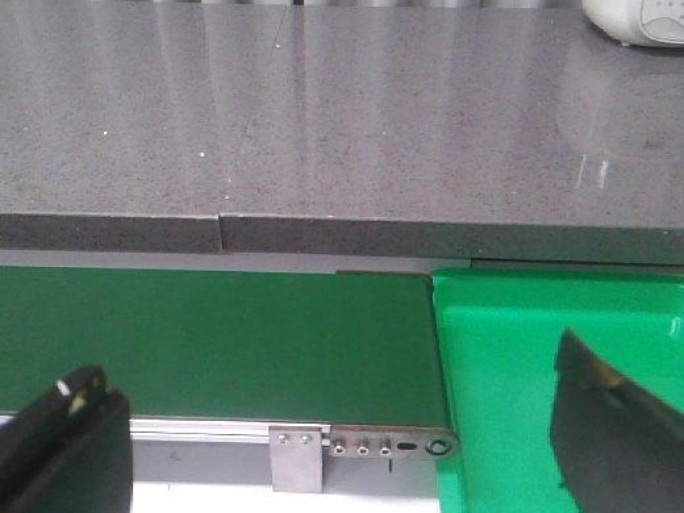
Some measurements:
Of point (386, 462) and point (261, 0), the more distant from the viewpoint is point (261, 0).
Of point (107, 124) and point (170, 462), the more distant from the viewpoint is point (107, 124).
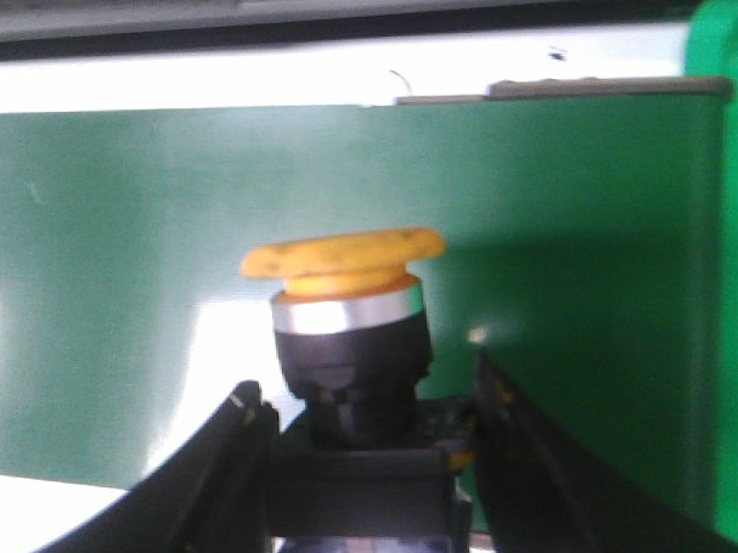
Of point (704, 304) and point (434, 252), the more distant from the viewpoint is point (704, 304).
